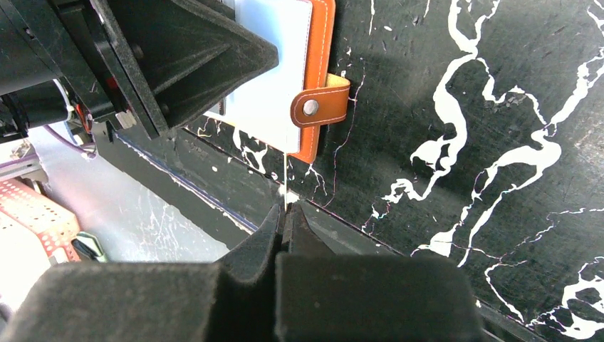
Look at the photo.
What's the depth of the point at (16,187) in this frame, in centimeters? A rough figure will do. It's roughly 72 centimeters from the lens.
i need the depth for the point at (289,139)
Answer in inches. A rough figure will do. It's roughly 8 inches from the lens.
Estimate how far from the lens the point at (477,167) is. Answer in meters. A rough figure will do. Depth: 0.17 meters.
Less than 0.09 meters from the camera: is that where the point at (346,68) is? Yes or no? No.
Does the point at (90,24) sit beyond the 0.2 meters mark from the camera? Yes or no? No.
